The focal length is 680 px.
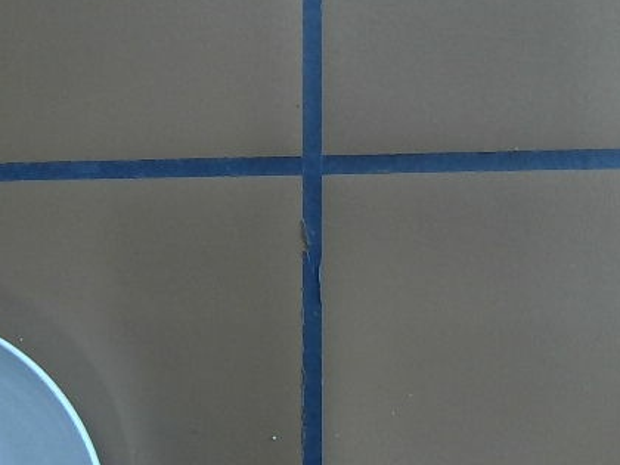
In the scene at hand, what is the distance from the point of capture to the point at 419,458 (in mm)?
346

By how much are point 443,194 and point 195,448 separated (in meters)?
0.185

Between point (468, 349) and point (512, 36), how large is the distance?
162 millimetres

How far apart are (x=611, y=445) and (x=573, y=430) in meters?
0.020

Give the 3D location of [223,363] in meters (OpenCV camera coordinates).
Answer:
(-0.045, 0.069, 0.359)

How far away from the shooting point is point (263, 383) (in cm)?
35.6

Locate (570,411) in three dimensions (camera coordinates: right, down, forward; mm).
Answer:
(130, 89, 339)

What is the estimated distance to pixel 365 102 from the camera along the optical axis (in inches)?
14.04

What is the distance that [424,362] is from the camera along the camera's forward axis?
347 mm

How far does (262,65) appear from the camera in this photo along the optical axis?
363 millimetres

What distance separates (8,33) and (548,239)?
1.020ft

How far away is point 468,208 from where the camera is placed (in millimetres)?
348

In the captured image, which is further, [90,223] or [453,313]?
[90,223]

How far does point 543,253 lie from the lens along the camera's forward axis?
343 millimetres

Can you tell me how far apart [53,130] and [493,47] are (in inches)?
9.39

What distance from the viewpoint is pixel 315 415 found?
35.2 centimetres

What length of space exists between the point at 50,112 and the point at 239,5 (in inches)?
4.66

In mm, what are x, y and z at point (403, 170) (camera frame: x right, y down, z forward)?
(49, -32, 353)

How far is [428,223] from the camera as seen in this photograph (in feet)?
1.149

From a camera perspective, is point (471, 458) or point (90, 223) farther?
point (90, 223)
